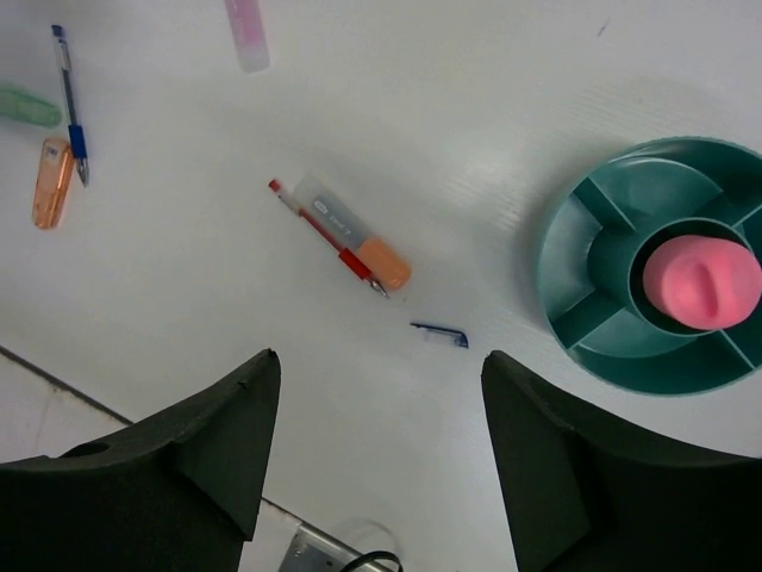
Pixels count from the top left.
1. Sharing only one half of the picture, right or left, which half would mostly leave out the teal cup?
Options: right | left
left
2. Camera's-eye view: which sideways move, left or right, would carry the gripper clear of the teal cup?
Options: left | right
left
